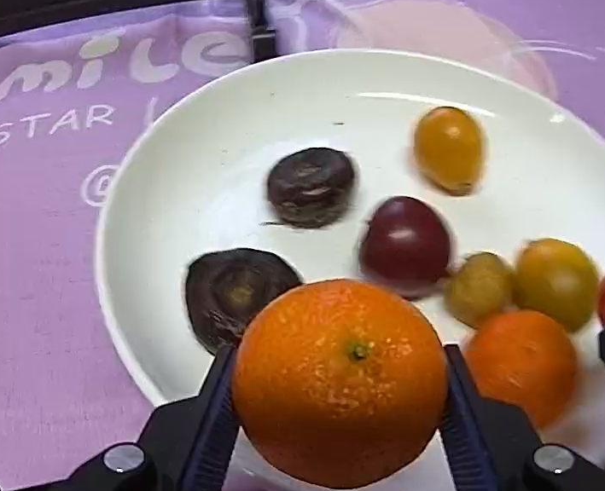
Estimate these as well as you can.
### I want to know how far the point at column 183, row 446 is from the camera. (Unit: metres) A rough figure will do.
The camera is 0.08 metres from the point at column 183, row 446.

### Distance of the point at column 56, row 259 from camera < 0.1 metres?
no

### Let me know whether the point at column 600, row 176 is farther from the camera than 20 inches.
no

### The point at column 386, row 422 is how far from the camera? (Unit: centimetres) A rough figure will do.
Looks like 9 centimetres.

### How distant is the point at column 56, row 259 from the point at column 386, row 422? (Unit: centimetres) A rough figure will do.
It comes to 19 centimetres.

